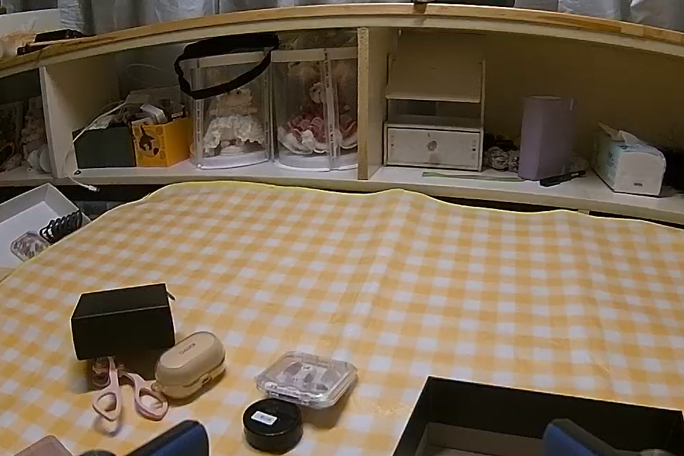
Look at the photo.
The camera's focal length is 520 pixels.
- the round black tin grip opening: 5 cm
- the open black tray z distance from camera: 36 cm
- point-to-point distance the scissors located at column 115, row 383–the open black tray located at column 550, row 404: 37 cm
